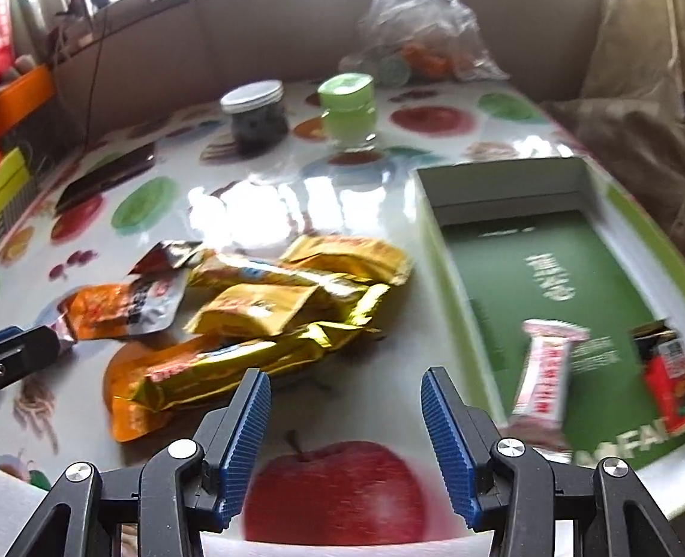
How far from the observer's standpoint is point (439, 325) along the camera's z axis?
0.647ft

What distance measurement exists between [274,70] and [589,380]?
0.631 meters

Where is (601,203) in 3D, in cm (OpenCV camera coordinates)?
(19.4, -5.7, 22.3)

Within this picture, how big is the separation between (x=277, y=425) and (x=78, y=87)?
2.473 feet

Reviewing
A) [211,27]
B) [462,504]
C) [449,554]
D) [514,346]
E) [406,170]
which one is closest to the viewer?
[462,504]

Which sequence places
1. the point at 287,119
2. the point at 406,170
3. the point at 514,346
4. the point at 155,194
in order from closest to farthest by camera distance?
the point at 514,346, the point at 406,170, the point at 155,194, the point at 287,119

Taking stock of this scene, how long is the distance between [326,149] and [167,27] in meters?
0.456

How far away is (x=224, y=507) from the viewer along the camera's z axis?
2.57 inches

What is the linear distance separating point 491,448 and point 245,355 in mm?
123

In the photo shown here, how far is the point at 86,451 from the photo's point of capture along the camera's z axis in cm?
16.7

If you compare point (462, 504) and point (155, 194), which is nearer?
point (462, 504)

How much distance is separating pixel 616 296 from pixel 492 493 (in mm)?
181

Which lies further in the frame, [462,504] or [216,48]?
[216,48]

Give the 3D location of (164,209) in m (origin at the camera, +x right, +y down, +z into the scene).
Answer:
(-0.175, -0.068, 0.330)

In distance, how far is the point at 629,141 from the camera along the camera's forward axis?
42.8 cm

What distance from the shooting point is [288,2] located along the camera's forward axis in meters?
0.485

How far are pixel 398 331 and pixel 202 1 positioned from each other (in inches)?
25.08

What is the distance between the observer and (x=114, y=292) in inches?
9.78

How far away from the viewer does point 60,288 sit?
0.903 ft

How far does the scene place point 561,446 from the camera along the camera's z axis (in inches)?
4.77

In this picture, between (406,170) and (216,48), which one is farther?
(216,48)

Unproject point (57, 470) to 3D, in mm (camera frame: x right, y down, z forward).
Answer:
(-180, 120, 157)

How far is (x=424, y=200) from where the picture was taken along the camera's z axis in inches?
8.53
